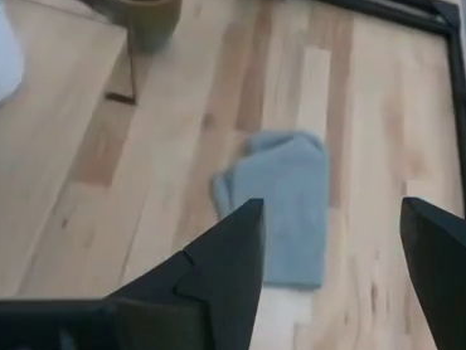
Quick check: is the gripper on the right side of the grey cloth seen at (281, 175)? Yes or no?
Yes
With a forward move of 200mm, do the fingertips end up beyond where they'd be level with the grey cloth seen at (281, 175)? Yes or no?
No
